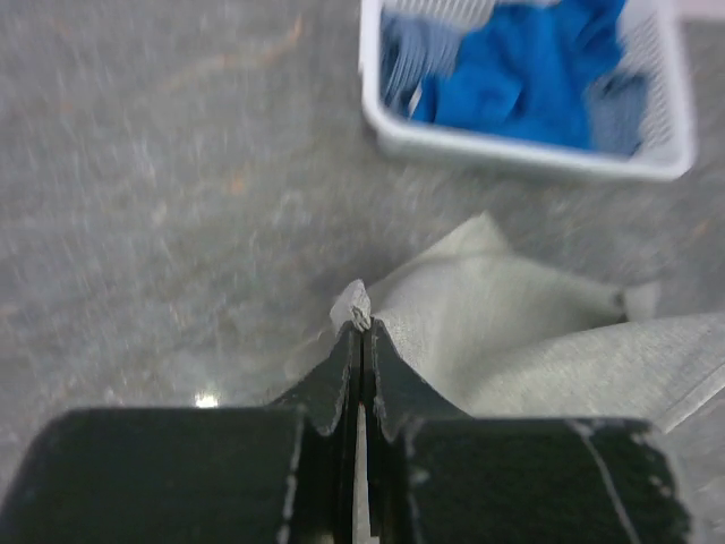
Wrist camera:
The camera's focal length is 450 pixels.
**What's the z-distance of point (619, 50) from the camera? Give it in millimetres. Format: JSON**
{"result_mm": 521}

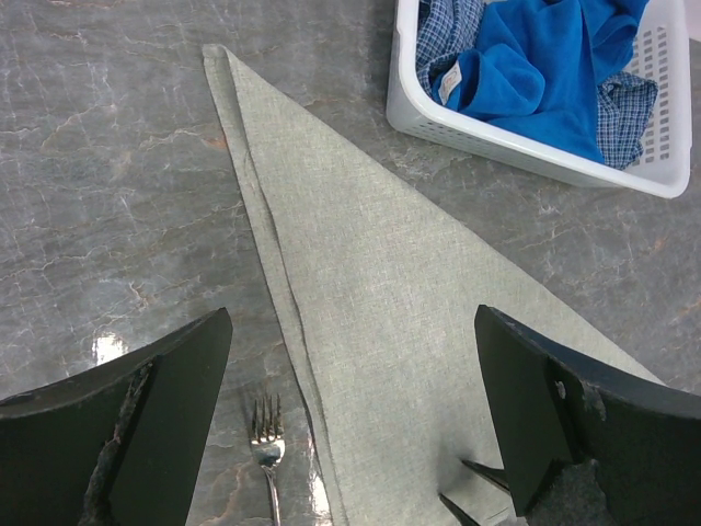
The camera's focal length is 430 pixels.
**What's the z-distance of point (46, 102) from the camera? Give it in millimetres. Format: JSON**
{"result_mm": 313}

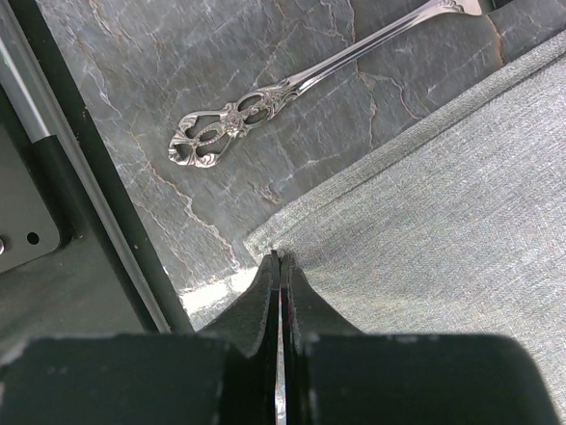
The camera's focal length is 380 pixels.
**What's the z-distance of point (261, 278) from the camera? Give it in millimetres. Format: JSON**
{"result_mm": 118}

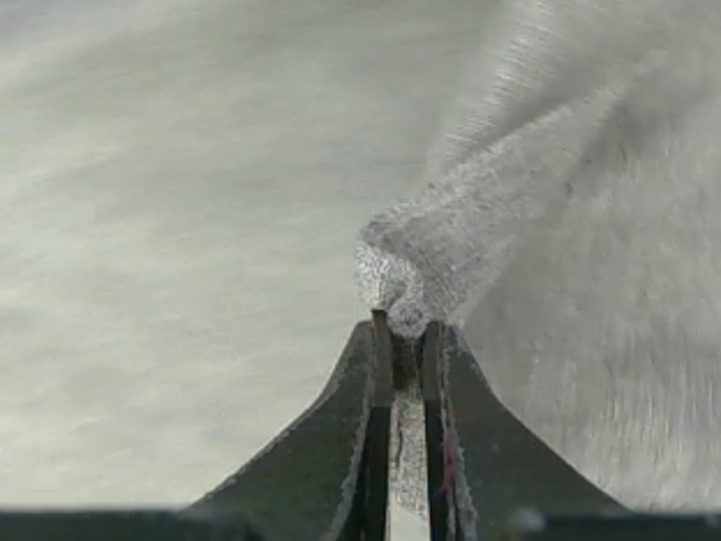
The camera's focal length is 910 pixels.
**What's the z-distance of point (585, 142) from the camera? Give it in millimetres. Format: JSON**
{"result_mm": 222}

